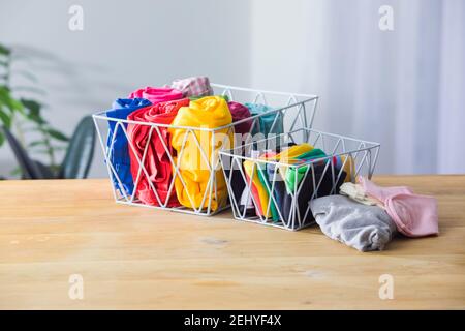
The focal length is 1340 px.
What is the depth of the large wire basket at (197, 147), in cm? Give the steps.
Edge pixels: (103, 157), (317, 103)
True span ≈ 37.6 cm
Span in the image = √((317 − 103)² + (157 − 103)²) = 221 px
Distance from the camera = focal length × true span ÷ span in the image = 1340 × 37.6 ÷ 221 = 228.0 cm
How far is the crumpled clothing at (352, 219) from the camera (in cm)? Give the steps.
Edge pixels: (309, 205), (395, 233)
True span ≈ 14.4 cm
Span in the image = √((395 − 309)² + (233 − 205)²) = 90 px
Distance from the camera = focal length × true span ÷ span in the image = 1340 × 14.4 ÷ 90 = 214.4 cm
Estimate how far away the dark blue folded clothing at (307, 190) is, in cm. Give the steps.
Edge pixels: (276, 206), (350, 173)
True span ≈ 13.3 cm
Span in the image = √((350 − 276)² + (206 − 173)²) = 81 px
Distance from the camera = focal length × true span ÷ span in the image = 1340 × 13.3 ÷ 81 = 220.0 cm
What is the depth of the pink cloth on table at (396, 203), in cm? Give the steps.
Edge pixels: (357, 182), (438, 211)
True span ≈ 14.0 cm
Span in the image = √((438 − 357)² + (211 − 182)²) = 86 px
Distance from the camera = focal length × true span ÷ span in the image = 1340 × 14.0 ÷ 86 = 218.1 cm
